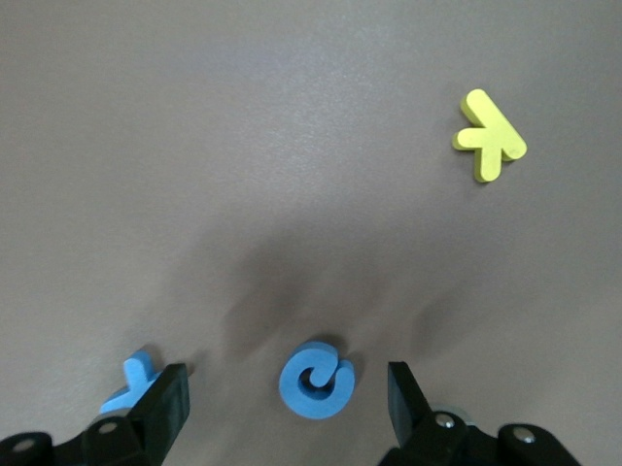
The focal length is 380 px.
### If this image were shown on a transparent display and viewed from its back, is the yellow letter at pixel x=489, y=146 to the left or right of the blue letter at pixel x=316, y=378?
left

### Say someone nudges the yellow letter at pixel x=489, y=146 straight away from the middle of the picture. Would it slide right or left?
right

